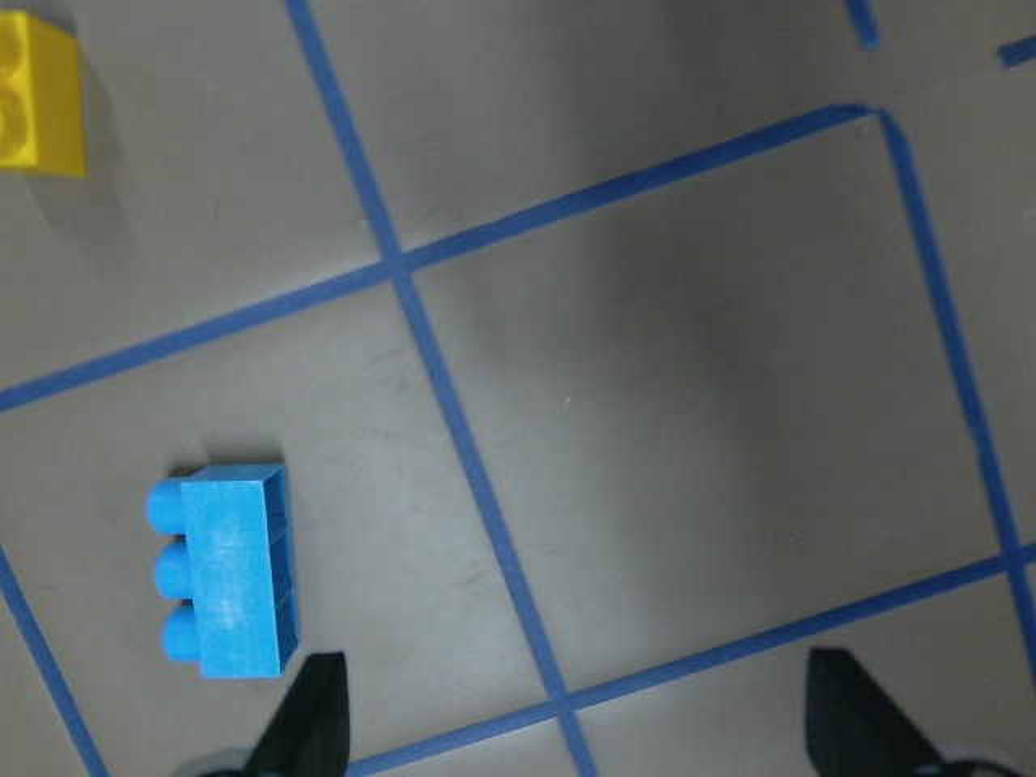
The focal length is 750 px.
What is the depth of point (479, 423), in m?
0.368
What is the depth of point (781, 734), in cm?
39.3
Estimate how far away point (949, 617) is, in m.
0.385
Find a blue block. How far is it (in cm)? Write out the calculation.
Pixel: (224, 565)
Endpoints: (214, 466), (230, 678)
Size in pixels = √((230 − 214)² + (678 − 466)²) = 213 px
True size ≈ 10.0 cm
Distance from the camera = focal length × true size ÷ size in pixels = 750 × 10.0 ÷ 213 = 35.2 cm
